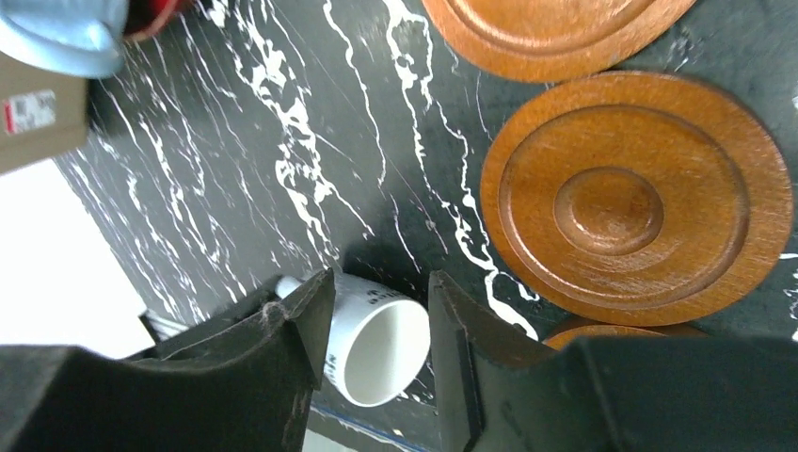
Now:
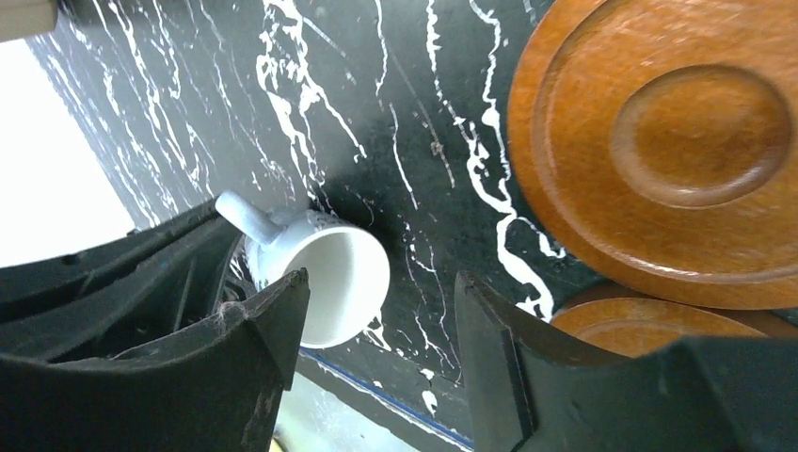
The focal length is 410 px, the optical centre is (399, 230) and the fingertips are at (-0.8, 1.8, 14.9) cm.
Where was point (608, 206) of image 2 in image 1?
[561, 260]
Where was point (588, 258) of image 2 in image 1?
[555, 299]
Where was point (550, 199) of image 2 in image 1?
[520, 257]
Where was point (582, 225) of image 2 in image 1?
[546, 274]
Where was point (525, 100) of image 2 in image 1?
[491, 191]
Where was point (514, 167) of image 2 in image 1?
[490, 236]
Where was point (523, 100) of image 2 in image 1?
[490, 191]
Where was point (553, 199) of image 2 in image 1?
[522, 257]
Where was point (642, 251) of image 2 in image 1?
[590, 290]
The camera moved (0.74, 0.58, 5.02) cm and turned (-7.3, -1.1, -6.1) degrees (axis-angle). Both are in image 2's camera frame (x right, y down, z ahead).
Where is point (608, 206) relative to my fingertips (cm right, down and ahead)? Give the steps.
Same point in image 1: (561, 260)
Lens distortion: small
Without the rotation = (561, 260) rotated by (7.3, 1.1, 6.1) degrees = (568, 225)
Disparity in x = 568 - 608 = -40 px
Pixels from centre = 568 - 399 = 169 px
Depth = (focal length × move right - pixels from centre × move ahead) / disparity = (410 × 0.74 - 169 × 5.02) / (-40) = (303.4 - 848.38) / (-40) = -544.98 / (-40) = 13.6 cm
Right of the camera = (x - centre x) × depth / focal length = (608 - 399) × 13.6 / 410 = 6.9 cm
Down from the camera = (y - centre y) × depth / focal length = (206 - 230) × 13.6 / 410 = -0.8 cm
From the fingertips = (right, down, depth) - fingertips = (6.9, -0.8, 13.6) - (-0.8, 1.8, 14.9) = (7.7, -2.6, -1.3) cm
Would the fingertips close on that exact spot? no
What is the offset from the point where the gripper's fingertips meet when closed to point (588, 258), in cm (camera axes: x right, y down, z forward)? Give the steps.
Same point in image 1: (555, 299)
Lens distortion: small
Without the rotation = (555, 299) rotated by (7.3, 1.1, 6.1) degrees = (556, 263)
Disparity in x = 556 - 588 = -32 px
Pixels from centre = 556 - 399 = 157 px
Depth = (focal length × move right - pixels from centre × move ahead) / disparity = (410 × 0.74 - 157 × 5.02) / (-32) = (303.4 - 788.14) / (-32) = -484.74 / (-32) = 15.1 cm
Right of the camera = (x - centre x) × depth / focal length = (588 - 399) × 15.1 / 410 = 7.0 cm
Down from the camera = (y - centre y) × depth / focal length = (258 - 230) × 15.1 / 410 = 1.0 cm
From the fingertips = (right, down, depth) - fingertips = (7.0, 1.0, 15.1) - (-0.8, 1.8, 14.9) = (7.8, -0.8, 0.2) cm
Would the fingertips close on that exact spot? no
